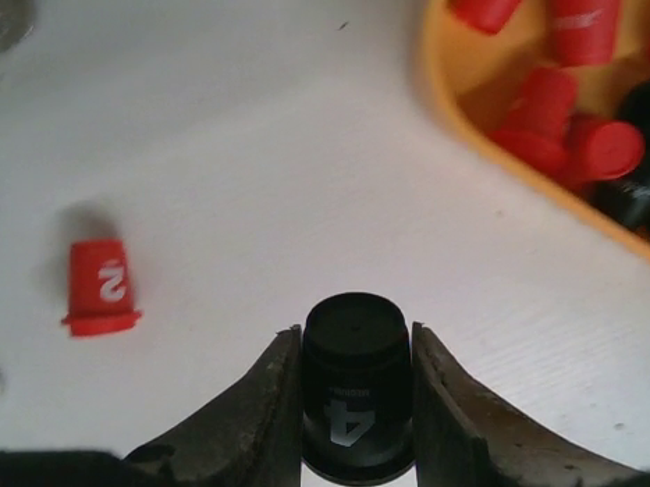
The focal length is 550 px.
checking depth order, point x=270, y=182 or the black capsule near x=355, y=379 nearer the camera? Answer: The black capsule near x=355, y=379
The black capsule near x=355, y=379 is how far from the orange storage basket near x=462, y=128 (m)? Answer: Approximately 0.126 m
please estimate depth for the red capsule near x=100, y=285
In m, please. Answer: Approximately 0.250 m
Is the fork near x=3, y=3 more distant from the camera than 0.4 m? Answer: No
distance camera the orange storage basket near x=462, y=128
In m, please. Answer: Approximately 0.211 m
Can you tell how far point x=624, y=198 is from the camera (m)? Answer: Approximately 0.263 m
